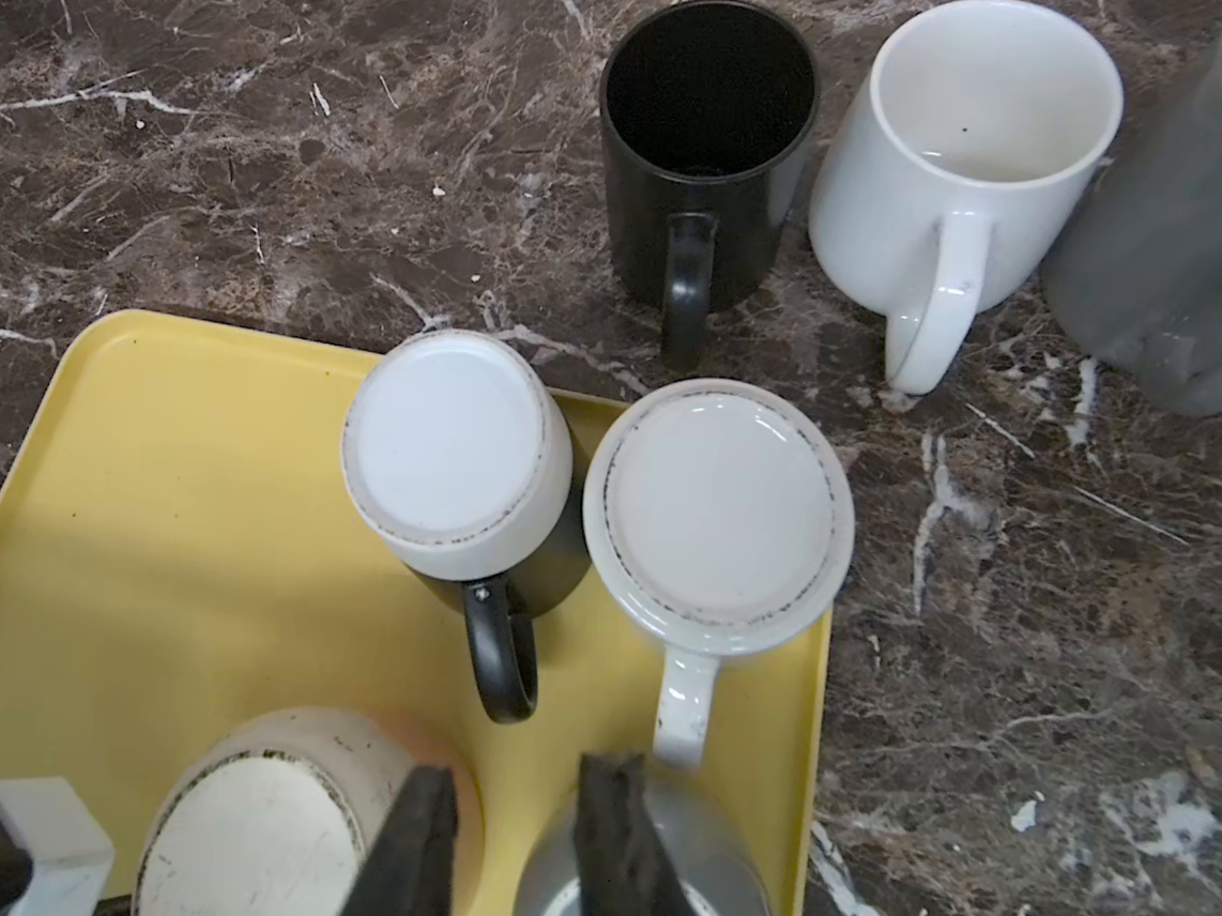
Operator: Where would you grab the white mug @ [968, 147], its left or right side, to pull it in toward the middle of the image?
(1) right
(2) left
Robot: (2)
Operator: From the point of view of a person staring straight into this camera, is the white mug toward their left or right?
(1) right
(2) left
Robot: (2)
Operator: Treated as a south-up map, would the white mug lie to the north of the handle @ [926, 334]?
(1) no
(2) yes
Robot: (1)
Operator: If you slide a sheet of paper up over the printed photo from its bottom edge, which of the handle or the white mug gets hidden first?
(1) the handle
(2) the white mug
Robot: (1)
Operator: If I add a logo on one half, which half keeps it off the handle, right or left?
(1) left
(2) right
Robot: (1)
